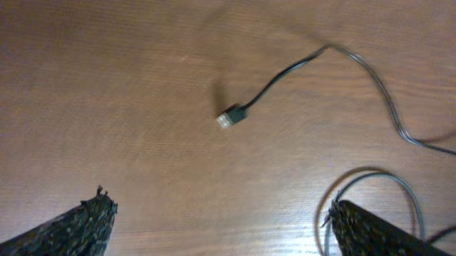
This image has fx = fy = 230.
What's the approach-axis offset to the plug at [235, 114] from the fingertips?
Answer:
11.3 centimeters.
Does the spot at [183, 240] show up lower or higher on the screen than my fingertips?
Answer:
Lower.
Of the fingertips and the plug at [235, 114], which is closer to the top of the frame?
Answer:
The plug at [235, 114].
